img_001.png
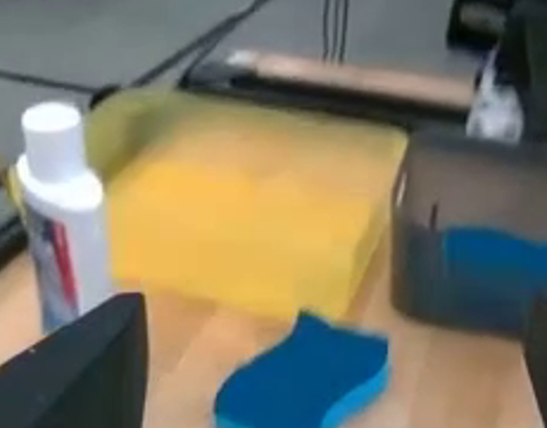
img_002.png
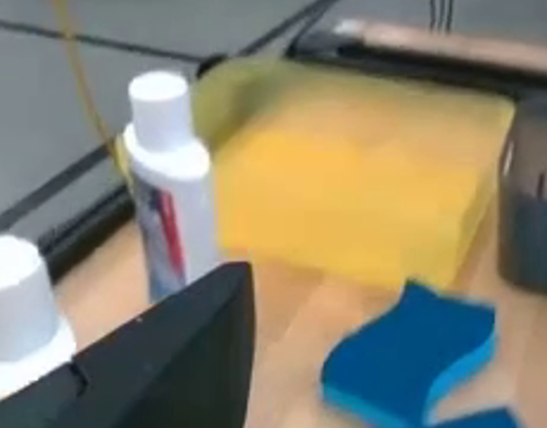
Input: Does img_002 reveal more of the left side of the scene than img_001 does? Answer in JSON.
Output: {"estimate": "yes"}
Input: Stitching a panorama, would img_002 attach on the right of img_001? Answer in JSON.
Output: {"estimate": "no"}
